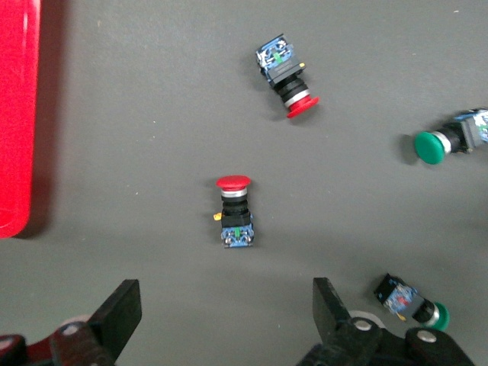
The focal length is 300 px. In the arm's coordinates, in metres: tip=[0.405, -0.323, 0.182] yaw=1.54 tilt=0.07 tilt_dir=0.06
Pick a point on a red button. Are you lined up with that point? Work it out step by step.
Red button: at (234, 210)
Where the gripper would land: (236, 219)
Offset right in the image ≈ -0.002 m
Offset up in the image ≈ 0.011 m
Image right, in the arm's axes = (cos(yaw), sin(yaw)) = (cos(1.54), sin(1.54)) = (0.031, 1.000)
Image up, in the arm's axes = (-sin(yaw), cos(yaw)) = (-1.000, 0.031)
Move = offset right · image right + offset up · image up = -0.002 · (0.031, 1.000) + 0.011 · (-1.000, 0.031) = (-0.011, -0.002) m
Target = tip + move = (0.405, -0.323) + (-0.011, -0.002) = (0.394, -0.325) m
Distance to move = √((-0.011)² + (-0.002)²) = 0.011 m
Lined up (within 0.02 m)? 0.011 < 0.02, so yes
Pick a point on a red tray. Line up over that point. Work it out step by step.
Red tray: at (16, 114)
Where the gripper would land: (236, 219)
Offset right in the image ≈ -0.243 m
Offset up in the image ≈ 0.119 m
Image right, in the arm's axes = (cos(yaw), sin(yaw)) = (cos(1.54), sin(1.54)) = (0.031, 1.000)
Image up, in the arm's axes = (-sin(yaw), cos(yaw)) = (-1.000, 0.031)
Move = offset right · image right + offset up · image up = -0.243 · (0.031, 1.000) + 0.119 · (-1.000, 0.031) = (-0.127, -0.239) m
Target = tip + move = (0.405, -0.323) + (-0.127, -0.239) = (0.278, -0.562) m
Distance to move = √((-0.127)² + (-0.239)²) = 0.271 m
Lined up before the move (within 0.02 m)? 0.271 ≥ 0.02, so no
